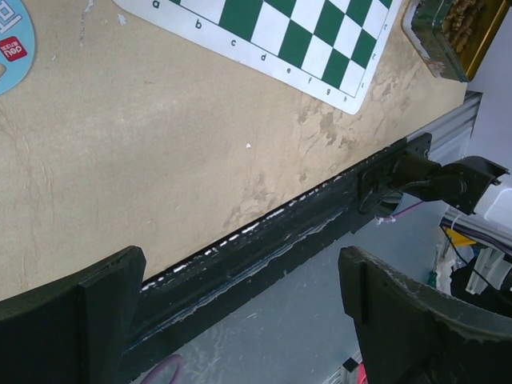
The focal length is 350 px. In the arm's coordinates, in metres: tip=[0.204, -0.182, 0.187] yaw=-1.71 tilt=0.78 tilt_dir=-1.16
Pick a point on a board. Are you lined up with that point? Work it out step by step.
Board: at (311, 42)
Where the gripper would land if it went straight down: (108, 150)
Gap right in the picture: about 0.221 m
Gap up in the picture: about 0.074 m
Picture right, in the arm's axes = (cos(yaw), sin(yaw)) = (cos(-1.71), sin(-1.71)) = (-0.139, -0.990)
Picture up, in the arm's axes = (-sin(yaw), cos(yaw)) = (0.990, -0.139)
Move = gap right * picture right + gap up * picture up = 0.221 * (-0.139, -0.990) + 0.074 * (0.990, -0.139) = (0.043, -0.229) m
Target = tip + move = (0.204, -0.182) + (0.043, -0.229) = (0.247, -0.411) m
Length of the move = sqrt(0.043^2 + (-0.229)^2) = 0.233 m
Lined up (within 0.02 m)? 0.233 >= 0.02, so no
